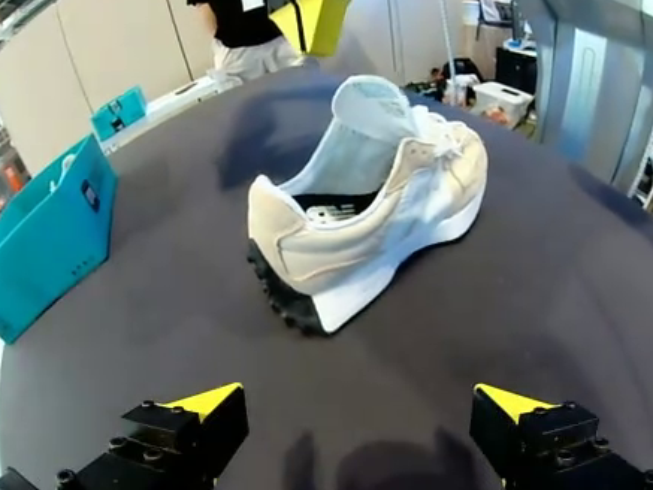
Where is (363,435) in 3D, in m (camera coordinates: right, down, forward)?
(0.023, 0.128, 0.185)

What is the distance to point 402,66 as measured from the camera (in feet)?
7.81

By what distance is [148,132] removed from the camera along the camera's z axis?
2.811 ft

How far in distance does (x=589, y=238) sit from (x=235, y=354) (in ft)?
1.24

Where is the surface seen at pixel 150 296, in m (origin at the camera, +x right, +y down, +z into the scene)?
(-0.206, 0.055, 0.323)

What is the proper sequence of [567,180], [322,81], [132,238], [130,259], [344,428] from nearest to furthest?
[344,428], [567,180], [130,259], [132,238], [322,81]

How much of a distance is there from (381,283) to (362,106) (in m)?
0.14

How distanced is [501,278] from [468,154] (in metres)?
0.12

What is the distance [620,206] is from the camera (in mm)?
276

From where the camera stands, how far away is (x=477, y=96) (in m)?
2.00

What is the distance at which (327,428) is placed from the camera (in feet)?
0.64

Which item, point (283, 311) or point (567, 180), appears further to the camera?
point (567, 180)

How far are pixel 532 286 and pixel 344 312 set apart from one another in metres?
0.17

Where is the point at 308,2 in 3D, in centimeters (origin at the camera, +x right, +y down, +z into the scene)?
(-1.4, -13.2, 13.4)

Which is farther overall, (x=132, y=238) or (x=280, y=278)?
(x=132, y=238)

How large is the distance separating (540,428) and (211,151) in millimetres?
629

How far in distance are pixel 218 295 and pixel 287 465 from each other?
0.18m

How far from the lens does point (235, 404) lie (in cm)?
9.2

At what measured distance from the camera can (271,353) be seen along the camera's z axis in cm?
24.5

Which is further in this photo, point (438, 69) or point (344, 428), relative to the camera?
point (438, 69)

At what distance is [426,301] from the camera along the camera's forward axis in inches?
9.88

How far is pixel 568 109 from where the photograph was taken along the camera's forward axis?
508mm

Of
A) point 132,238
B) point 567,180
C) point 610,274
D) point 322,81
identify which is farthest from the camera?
point 322,81
